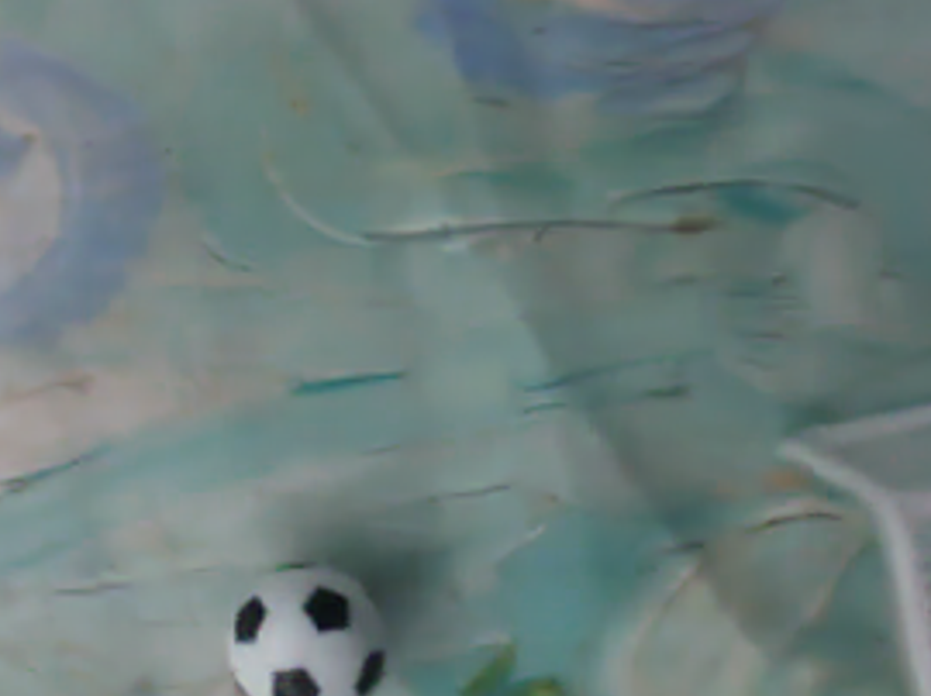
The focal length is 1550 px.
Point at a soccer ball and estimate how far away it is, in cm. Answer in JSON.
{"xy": [305, 628], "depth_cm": 32.6}
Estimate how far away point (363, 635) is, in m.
0.329
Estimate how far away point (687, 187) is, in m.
0.346
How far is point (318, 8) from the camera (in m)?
0.339
